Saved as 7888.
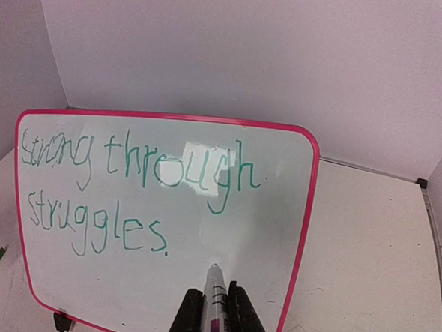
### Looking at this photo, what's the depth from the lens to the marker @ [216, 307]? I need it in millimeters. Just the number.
77

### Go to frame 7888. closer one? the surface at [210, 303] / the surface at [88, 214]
surface at [210, 303]

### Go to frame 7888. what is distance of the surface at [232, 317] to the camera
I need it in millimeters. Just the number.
74

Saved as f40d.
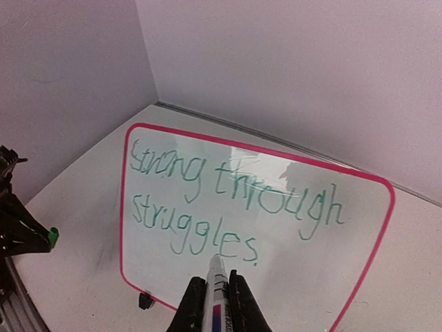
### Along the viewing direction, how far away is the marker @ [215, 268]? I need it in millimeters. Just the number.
104

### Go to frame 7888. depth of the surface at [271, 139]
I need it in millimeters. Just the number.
229

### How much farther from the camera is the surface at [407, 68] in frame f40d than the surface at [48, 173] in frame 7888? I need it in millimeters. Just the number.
91

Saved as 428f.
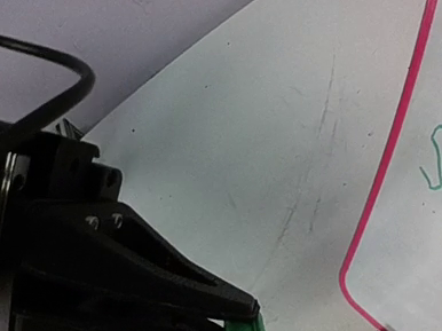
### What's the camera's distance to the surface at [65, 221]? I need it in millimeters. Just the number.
119

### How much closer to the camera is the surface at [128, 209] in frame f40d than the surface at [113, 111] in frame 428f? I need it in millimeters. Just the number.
303

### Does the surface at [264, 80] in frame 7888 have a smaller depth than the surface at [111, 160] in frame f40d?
yes

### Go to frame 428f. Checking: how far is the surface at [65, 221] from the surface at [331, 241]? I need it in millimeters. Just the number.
298

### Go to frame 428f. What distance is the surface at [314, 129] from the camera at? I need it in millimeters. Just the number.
442

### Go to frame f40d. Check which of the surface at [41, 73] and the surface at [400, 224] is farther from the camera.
surface at [41, 73]

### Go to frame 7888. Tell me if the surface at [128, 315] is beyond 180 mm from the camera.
yes

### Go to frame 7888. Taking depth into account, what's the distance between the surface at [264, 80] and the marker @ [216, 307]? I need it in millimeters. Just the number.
527

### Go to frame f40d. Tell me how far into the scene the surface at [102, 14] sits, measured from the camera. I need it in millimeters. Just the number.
593

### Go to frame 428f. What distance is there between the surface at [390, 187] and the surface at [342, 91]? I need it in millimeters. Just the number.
242

